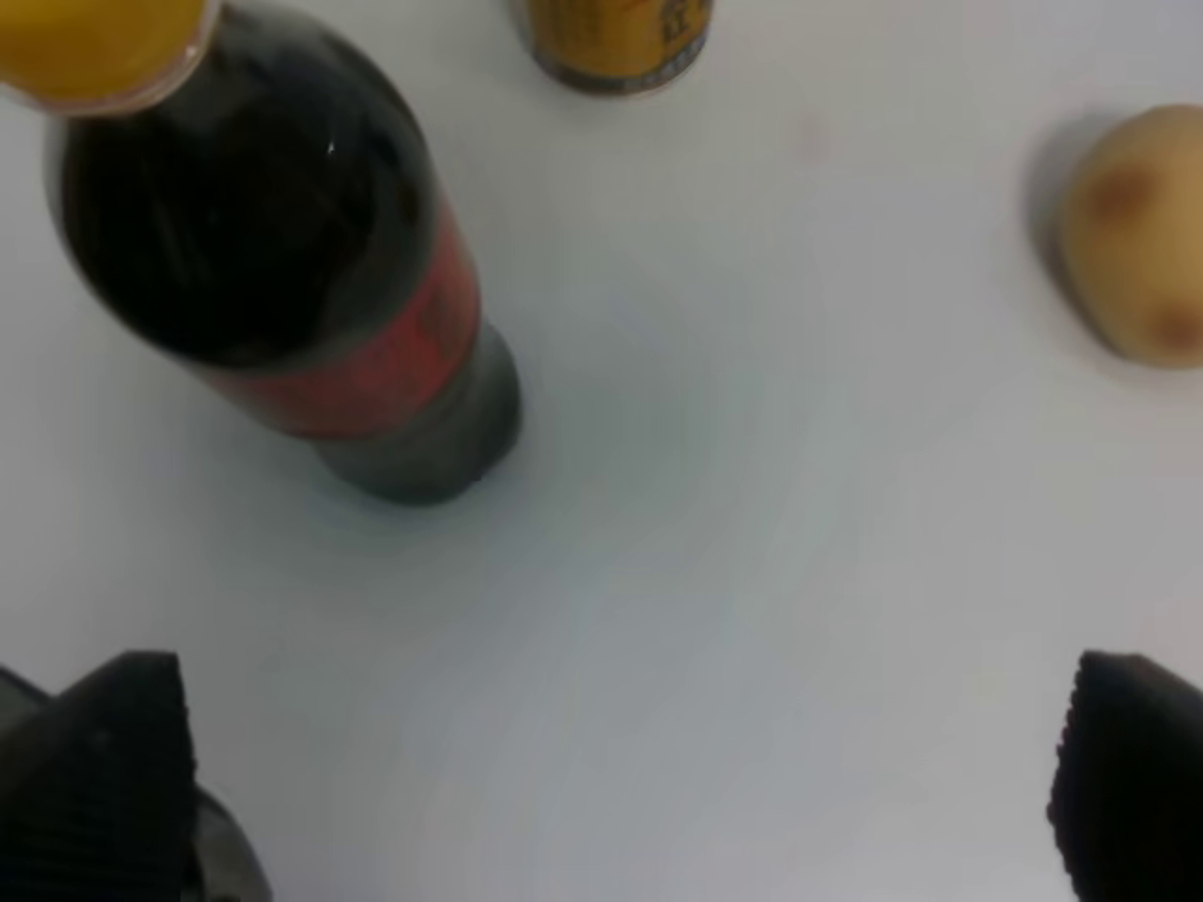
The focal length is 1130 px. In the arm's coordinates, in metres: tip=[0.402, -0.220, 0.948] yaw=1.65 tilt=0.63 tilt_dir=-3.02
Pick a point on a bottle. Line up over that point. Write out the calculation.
Bottle: pixel (252, 211)
Going straight down, the gripper lands at: (637, 736)
Error right in the image ≈ -0.054 m
Error up in the image ≈ 0.075 m
Image right, in the arm's axes = (cos(yaw), sin(yaw)) = (cos(1.65), sin(1.65)) = (-0.079, 0.997)
Image up, in the arm's axes = (-sin(yaw), cos(yaw)) = (-0.997, -0.079)
Move = error right × image right + error up × image up = -0.054 × (-0.079, 0.997) + 0.075 × (-0.997, -0.079) = (-0.071, -0.060) m
Goal = tip + move = (0.402, -0.220) + (-0.071, -0.060) = (0.331, -0.280) m
Distance to move = √((-0.071)² + (-0.060)²) = 0.093 m
Lined up to begin with (within 0.02 m)? 0.093 ≥ 0.02, so no
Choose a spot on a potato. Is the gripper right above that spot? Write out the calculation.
Potato: pixel (1130, 226)
Going straight down, the gripper lands at: (637, 736)
Error right in the image ≈ 0.140 m
Error up in the image ≈ 0.138 m
Image right, in the arm's axes = (cos(yaw), sin(yaw)) = (cos(1.65), sin(1.65)) = (-0.079, 0.997)
Image up, in the arm's axes = (-sin(yaw), cos(yaw)) = (-0.997, -0.079)
Move = error right × image right + error up × image up = 0.140 × (-0.079, 0.997) + 0.138 × (-0.997, -0.079) = (-0.149, 0.129) m
Goal = tip + move = (0.402, -0.220) + (-0.149, 0.129) = (0.253, -0.091) m
Distance to move = √((-0.149)² + 0.129²) = 0.197 m
Lined up (within 0.02 m)? 0.197 ≥ 0.02, so no
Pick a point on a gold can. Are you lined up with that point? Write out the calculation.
Gold can: pixel (621, 47)
Going straight down, the gripper lands at: (637, 736)
Error right in the image ≈ -0.001 m
Error up in the image ≈ 0.200 m
Image right, in the arm's axes = (cos(yaw), sin(yaw)) = (cos(1.65), sin(1.65)) = (-0.079, 0.997)
Image up, in the arm's axes = (-sin(yaw), cos(yaw)) = (-0.997, -0.079)
Move = error right × image right + error up × image up = -0.001 × (-0.079, 0.997) + 0.200 × (-0.997, -0.079) = (-0.199, -0.017) m
Goal = tip + move = (0.402, -0.220) + (-0.199, -0.017) = (0.203, -0.237) m
Distance to move = √((-0.199)² + (-0.017)²) = 0.200 m
Lined up (within 0.02 m)? 0.200 ≥ 0.02, so no
